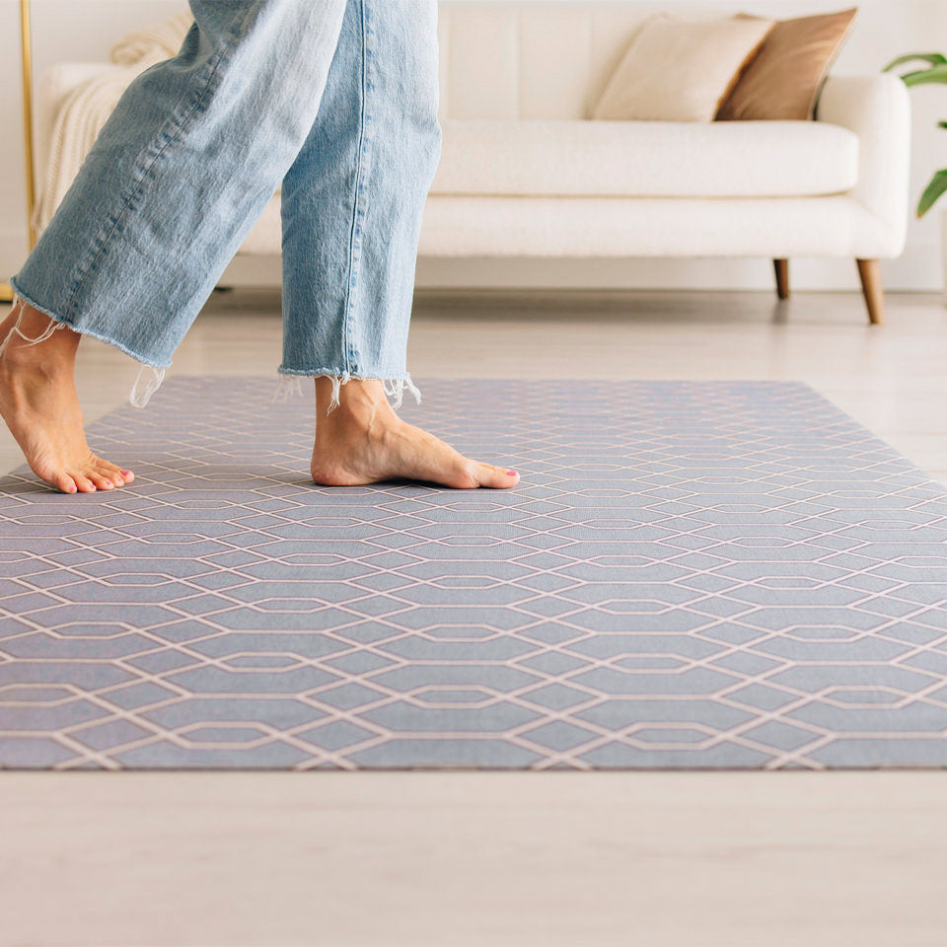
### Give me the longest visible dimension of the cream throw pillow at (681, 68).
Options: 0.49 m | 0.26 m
0.49 m

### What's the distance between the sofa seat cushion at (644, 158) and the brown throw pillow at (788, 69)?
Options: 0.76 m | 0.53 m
0.53 m

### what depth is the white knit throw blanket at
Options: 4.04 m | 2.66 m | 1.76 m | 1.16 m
4.04 m

